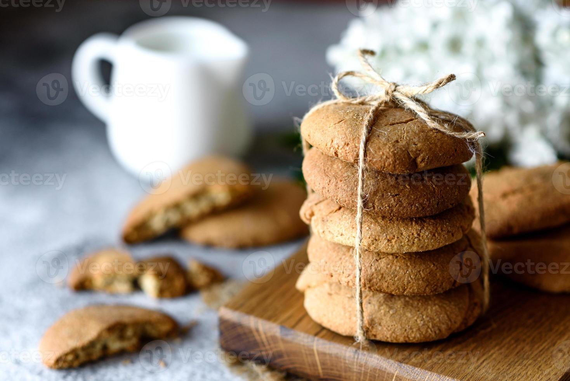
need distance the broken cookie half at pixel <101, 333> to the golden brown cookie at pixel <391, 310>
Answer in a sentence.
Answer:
The 3D distance between the broken cookie half at pixel <101, 333> and the golden brown cookie at pixel <391, 310> comes to 12.3cm.
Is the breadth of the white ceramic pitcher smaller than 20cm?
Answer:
yes
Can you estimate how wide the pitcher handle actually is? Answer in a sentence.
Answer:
Side to side, the width of the pitcher handle is about 2.6cm.
